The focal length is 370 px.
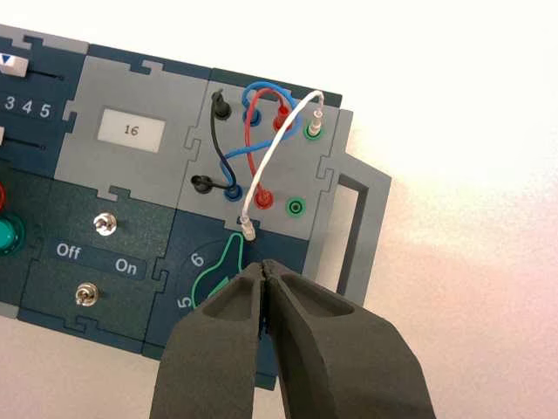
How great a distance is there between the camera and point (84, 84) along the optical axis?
0.907 feet

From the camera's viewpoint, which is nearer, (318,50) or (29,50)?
(29,50)

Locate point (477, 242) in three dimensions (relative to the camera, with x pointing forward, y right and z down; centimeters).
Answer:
(36.9, 18.6, 3.1)

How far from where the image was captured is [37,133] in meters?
0.27

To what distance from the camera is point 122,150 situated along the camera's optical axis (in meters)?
0.28

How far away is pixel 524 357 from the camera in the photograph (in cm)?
36.6

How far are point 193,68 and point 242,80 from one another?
0.04m

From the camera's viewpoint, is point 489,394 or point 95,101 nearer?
point 95,101

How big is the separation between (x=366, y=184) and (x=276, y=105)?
8.9 cm

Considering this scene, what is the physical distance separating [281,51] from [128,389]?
1.208ft

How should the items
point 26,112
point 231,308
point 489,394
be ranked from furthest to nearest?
point 489,394
point 26,112
point 231,308

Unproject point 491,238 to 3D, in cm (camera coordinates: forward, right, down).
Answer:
(37.0, 19.9, 2.8)

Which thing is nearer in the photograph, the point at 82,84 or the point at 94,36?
the point at 82,84

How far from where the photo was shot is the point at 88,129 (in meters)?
0.28

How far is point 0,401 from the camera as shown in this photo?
34.5cm

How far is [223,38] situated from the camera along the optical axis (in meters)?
0.37

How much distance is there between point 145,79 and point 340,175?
6.62 inches

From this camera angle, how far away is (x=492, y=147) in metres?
0.37

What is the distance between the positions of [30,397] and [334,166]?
1.215ft

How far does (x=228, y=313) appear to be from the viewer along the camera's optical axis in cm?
9.0

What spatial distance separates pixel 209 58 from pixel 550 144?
33.9cm

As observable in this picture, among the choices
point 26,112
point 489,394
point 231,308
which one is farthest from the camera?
point 489,394

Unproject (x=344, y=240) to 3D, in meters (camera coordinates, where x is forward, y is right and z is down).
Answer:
(0.364, 0.062, 0.030)
